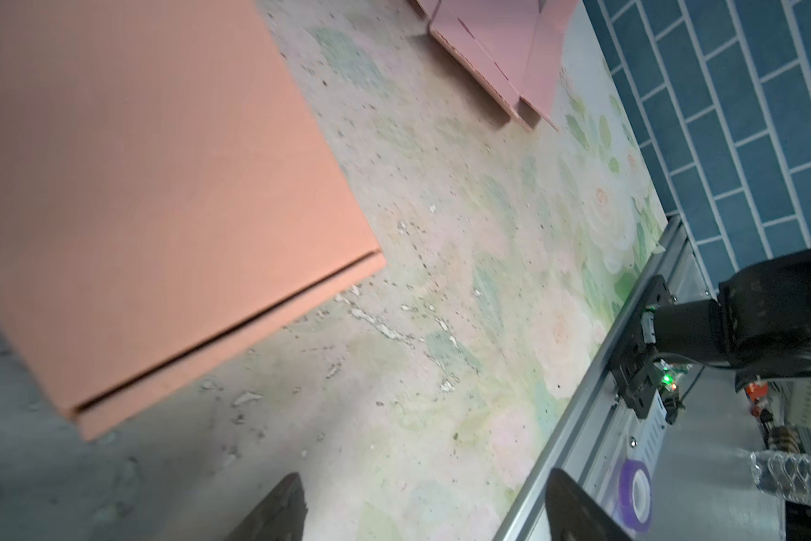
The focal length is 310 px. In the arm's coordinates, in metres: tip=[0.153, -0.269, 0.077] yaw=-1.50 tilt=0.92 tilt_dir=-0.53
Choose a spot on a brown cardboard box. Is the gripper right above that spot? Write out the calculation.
Brown cardboard box: pixel (179, 225)
Where the gripper would land: (331, 452)
Error right in the image ≈ -0.069 m
Error up in the image ≈ 0.071 m
Image right, in the arm's axes = (cos(yaw), sin(yaw)) = (cos(-1.50), sin(-1.50)) = (0.071, -0.997)
Image up, in the arm's axes = (-sin(yaw), cos(yaw)) = (0.997, 0.071)
Move = error right × image right + error up × image up = -0.069 × (0.071, -0.997) + 0.071 × (0.997, 0.071) = (0.066, 0.074) m
Goal = tip + move = (0.153, -0.269) + (0.066, 0.074) = (0.219, -0.195) m
Length of the move = √(0.066² + 0.074²) = 0.099 m
Lined up (within 0.02 m)? 0.099 ≥ 0.02, so no
